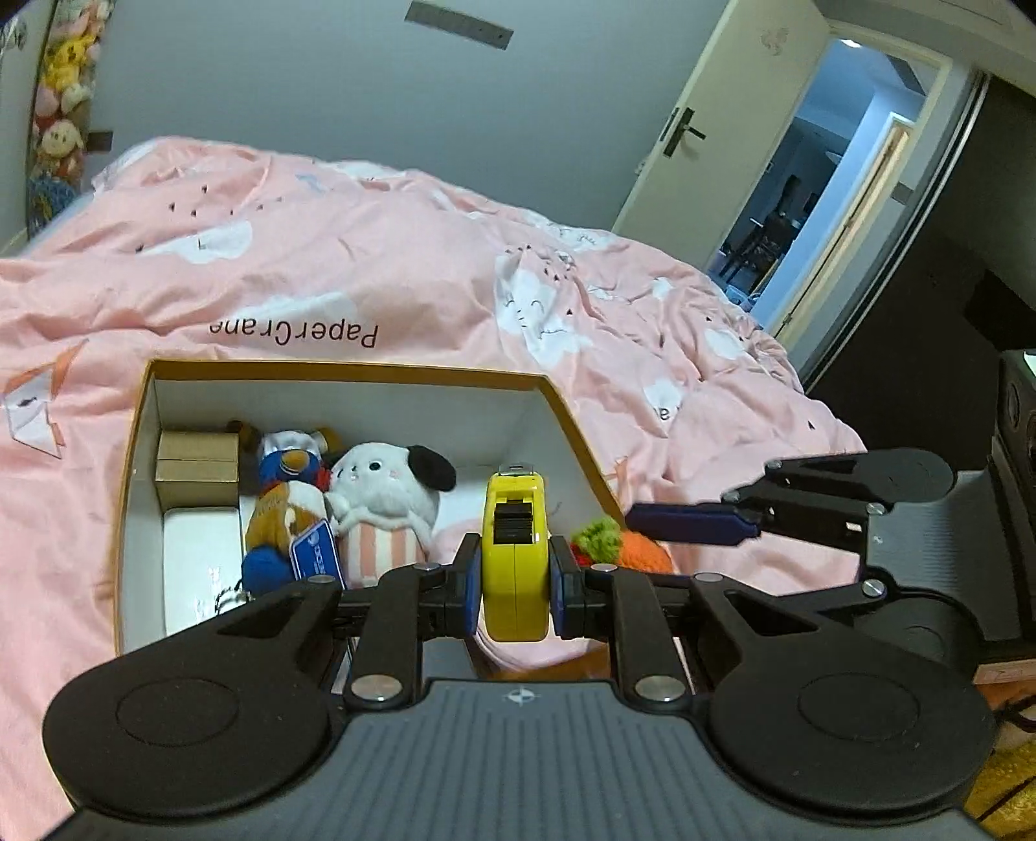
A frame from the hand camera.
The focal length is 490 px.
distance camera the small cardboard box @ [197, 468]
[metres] 0.256 metres
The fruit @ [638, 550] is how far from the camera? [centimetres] 18.7 centimetres
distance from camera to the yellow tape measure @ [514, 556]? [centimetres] 13.2 centimetres
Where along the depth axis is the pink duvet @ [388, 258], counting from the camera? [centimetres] 48.5 centimetres
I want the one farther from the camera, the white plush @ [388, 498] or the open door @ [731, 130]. The open door
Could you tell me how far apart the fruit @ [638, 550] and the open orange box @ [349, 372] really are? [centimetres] 21.8 centimetres
